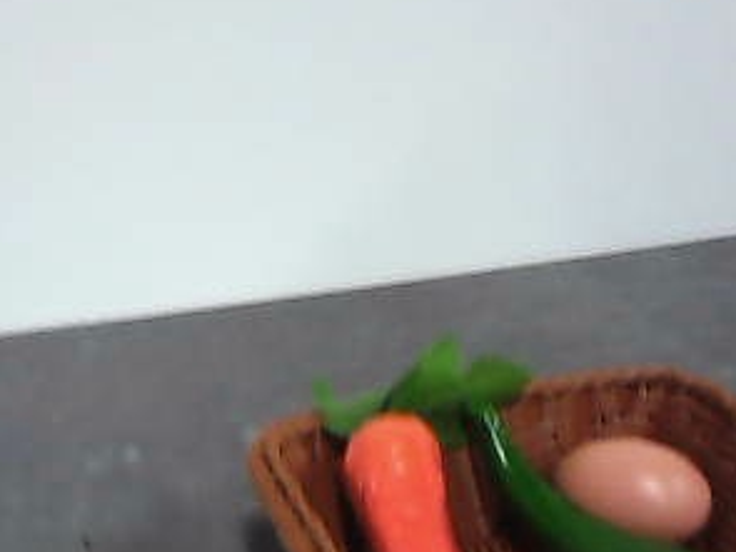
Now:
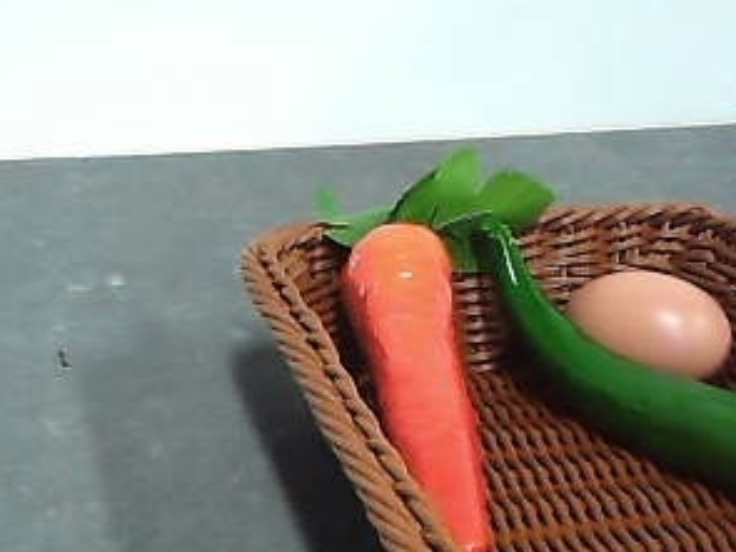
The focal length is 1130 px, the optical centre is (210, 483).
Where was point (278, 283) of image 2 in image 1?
[280, 482]
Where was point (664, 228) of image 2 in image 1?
[641, 390]
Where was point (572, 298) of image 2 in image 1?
[559, 464]
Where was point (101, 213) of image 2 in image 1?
[115, 383]
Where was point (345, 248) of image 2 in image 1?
[342, 440]
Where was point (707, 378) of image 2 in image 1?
[690, 541]
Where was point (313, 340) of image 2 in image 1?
[316, 545]
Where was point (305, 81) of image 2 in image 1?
[299, 237]
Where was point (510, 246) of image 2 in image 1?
[496, 425]
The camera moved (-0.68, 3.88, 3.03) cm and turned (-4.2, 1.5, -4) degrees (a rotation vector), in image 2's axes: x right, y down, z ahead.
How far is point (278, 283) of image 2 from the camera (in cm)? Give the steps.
In image 1: (280, 482)
Lens distortion: small
Corrected for the turn = (280, 482) rotated by (4.2, -1.5, 4) degrees = (253, 403)
Shift in y = 403 - 283 = 120 px
Pixels from centre = 403 - 483 = -80 px
Depth = (focal length * move down - pixels from centre * move ahead) / shift = (1130 * 3.88 - (-80) * 3.03) / 120 = (4384.4 - (-242.4)) / 120 = 4626.8 / 120 = 38.6 cm
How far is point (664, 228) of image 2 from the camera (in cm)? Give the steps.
In image 1: (641, 390)
Lens distortion: small
Corrected for the turn = (641, 390) rotated by (4.2, -1.5, 4) degrees = (619, 337)
Shift in y = 337 - 228 = 109 px
Pixels from centre = 337 - 483 = -146 px
Depth = (focal length * move down - pixels from centre * move ahead) / shift = (1130 * 3.88 - (-146) * 3.03) / 109 = (4384.4 - (-442.38)) / 109 = 4826.78 / 109 = 44.3 cm
